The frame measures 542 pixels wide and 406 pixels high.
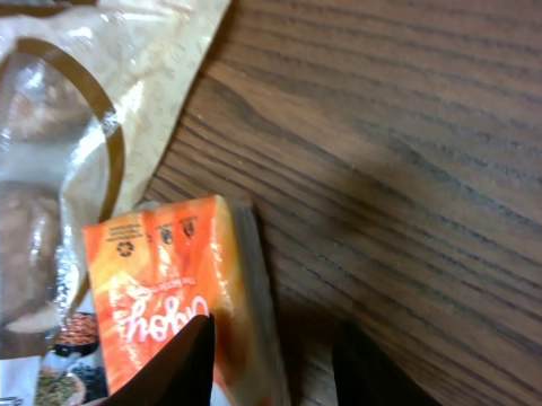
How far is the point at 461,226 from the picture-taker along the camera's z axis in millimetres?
108

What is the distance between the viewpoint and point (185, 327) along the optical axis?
8.4cm

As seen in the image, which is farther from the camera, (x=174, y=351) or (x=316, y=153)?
(x=316, y=153)

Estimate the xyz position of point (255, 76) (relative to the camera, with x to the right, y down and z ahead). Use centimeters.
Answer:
(-0.5, -4.5, 12.9)

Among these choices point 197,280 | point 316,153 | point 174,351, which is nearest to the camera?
point 174,351

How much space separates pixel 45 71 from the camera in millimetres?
113

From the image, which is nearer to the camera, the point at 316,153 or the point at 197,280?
the point at 197,280

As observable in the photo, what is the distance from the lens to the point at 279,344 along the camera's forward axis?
119 mm

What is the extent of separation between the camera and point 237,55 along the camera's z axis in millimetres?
131

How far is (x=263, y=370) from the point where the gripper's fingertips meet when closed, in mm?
12

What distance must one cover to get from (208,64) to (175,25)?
0.018m

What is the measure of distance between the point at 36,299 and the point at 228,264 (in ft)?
0.221

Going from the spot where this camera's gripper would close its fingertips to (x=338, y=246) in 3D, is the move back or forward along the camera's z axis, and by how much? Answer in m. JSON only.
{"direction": "forward", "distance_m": 0.022}

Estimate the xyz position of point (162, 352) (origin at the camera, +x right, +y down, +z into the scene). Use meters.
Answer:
(-0.021, 0.029, 0.072)

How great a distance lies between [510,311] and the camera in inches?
4.05

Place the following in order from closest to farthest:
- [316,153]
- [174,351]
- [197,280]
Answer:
[174,351] < [197,280] < [316,153]

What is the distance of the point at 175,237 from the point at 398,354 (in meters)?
0.075

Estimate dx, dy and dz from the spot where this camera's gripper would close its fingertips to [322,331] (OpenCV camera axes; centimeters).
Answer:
(1.5, 0.7, 2.2)

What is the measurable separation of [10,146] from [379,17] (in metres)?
0.125

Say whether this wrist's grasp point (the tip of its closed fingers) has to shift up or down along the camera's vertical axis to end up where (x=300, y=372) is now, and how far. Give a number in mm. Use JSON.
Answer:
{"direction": "down", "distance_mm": 21}

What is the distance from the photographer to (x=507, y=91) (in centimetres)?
10.6

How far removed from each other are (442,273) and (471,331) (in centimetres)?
1.8

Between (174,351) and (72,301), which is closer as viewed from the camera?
(174,351)

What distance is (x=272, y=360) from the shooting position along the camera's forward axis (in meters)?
0.108

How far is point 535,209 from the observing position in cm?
10.3

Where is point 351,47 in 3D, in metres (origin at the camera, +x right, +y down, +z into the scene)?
(0.027, -0.051, 0.120)
